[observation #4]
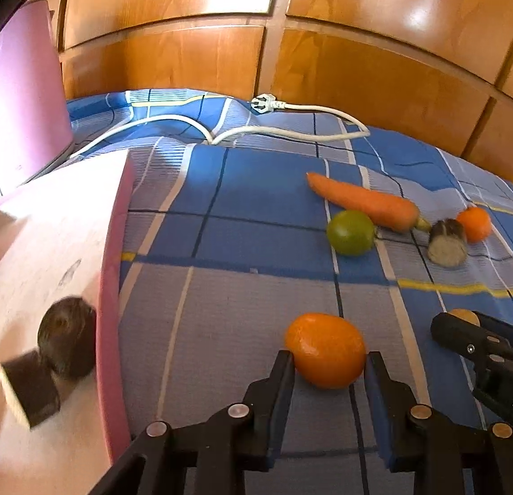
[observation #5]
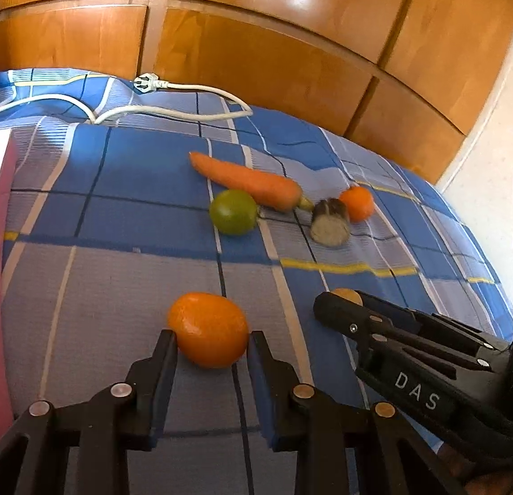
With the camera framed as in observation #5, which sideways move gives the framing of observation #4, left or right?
Left.
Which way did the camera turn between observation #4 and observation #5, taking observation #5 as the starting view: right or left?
Left.
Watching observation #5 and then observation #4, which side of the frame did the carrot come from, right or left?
Left.
